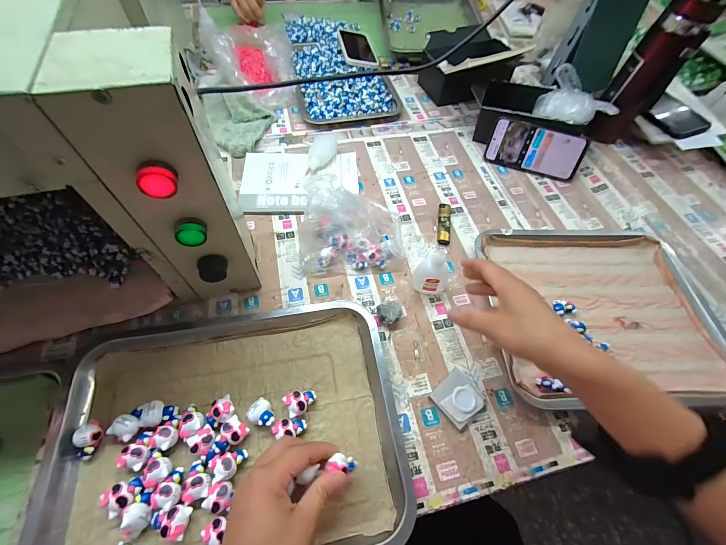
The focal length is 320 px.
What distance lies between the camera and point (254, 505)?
240mm

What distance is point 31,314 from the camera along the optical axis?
1.324 ft

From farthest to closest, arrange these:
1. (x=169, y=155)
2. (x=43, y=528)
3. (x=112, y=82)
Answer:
1. (x=43, y=528)
2. (x=169, y=155)
3. (x=112, y=82)

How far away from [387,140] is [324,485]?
0.563 meters

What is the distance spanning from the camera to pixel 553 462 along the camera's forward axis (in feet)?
1.173

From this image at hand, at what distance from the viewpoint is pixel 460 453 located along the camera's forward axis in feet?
1.166

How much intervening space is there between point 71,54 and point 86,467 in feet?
1.208

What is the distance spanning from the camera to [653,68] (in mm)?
501

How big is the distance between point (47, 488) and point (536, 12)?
4.144 ft

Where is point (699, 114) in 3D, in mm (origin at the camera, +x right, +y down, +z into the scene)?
(604, -284, 575)

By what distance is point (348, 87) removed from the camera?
665 millimetres

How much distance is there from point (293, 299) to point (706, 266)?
1.955ft

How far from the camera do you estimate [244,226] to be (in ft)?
1.441

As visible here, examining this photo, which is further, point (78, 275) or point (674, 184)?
point (674, 184)

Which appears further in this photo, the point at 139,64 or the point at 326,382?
the point at 326,382

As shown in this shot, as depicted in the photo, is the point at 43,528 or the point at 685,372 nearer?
the point at 43,528

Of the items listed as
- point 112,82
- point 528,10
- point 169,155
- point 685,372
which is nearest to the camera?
point 112,82

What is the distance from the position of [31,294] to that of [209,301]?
0.224 meters

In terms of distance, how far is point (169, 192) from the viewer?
0.257 m

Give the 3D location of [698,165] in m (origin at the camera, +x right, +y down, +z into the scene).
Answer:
(0.601, -0.191, 0.574)

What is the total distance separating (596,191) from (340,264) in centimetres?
47.8

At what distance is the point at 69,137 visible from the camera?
0.218m

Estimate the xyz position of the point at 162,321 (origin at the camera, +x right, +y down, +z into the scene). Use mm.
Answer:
(-258, 64, 413)
